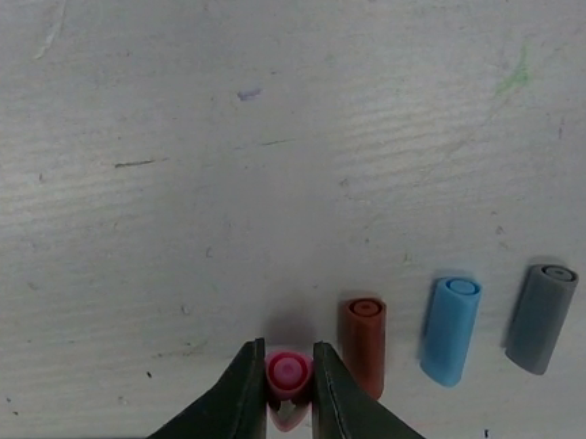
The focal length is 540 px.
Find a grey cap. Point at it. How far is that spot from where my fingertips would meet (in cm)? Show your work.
Where the fingertips would meet: pixel (289, 332), depth ≈ 14.9 cm
Grey cap: pixel (550, 283), depth ≈ 14.4 cm
Ahead = object depth − fingertip depth = 14.4 − 14.9 = -0.5 cm
Right of the fingertips ≈ 7.1 cm
Down from the fingertips ≈ -1.4 cm
Straight-line distance = √(ahead² + right² + down²) = √((-0.5)² + 7.1² + (-1.4)²) = 7.3 cm
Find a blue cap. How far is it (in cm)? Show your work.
Location: (456, 294)
Opposite edges: (436, 381), (460, 278)
Size in pixels = √((460 − 436)² + (381 − 278)²) = 106 px
True size ≈ 3.1 cm
Distance = focal length × true size / size in pixels = 540 × 3.1 / 106 = 15.8 cm
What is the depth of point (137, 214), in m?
0.136
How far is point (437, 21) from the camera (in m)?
0.117
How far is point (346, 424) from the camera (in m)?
0.090
